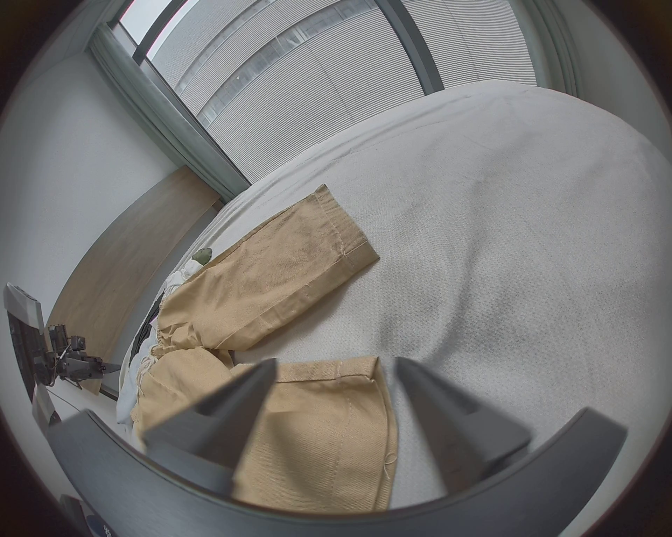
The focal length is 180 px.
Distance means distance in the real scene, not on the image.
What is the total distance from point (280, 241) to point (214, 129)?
1.422m

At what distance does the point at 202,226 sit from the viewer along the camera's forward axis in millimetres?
1113

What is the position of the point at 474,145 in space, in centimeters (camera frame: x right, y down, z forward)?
(17.5, -15.7, 16.6)

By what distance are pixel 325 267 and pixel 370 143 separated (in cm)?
36.7

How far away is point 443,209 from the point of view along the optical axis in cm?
13.0

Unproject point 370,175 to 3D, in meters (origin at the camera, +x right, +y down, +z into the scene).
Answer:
(0.050, -0.137, 0.243)

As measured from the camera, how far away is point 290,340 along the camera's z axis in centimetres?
13.1

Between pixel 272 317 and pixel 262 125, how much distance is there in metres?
1.327

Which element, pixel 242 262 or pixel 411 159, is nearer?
pixel 411 159

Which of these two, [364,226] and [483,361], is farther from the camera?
[364,226]

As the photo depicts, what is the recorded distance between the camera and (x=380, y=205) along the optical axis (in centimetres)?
18.0

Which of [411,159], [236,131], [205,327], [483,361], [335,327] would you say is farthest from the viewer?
[236,131]

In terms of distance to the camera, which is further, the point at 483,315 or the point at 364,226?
the point at 364,226

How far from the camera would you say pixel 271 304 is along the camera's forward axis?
136 millimetres

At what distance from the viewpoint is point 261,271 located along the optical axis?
213 mm

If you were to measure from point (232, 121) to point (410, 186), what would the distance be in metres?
1.399

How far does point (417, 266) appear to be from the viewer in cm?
11.1

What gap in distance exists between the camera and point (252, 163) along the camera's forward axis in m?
1.120

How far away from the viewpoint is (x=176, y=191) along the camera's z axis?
920mm

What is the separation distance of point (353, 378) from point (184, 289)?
15.06 inches

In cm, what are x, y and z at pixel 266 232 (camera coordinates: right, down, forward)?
(-11.9, -6.4, 29.5)

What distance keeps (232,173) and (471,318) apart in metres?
1.480

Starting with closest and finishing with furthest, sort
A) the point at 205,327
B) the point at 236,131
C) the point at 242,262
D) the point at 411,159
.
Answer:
the point at 205,327
the point at 411,159
the point at 242,262
the point at 236,131
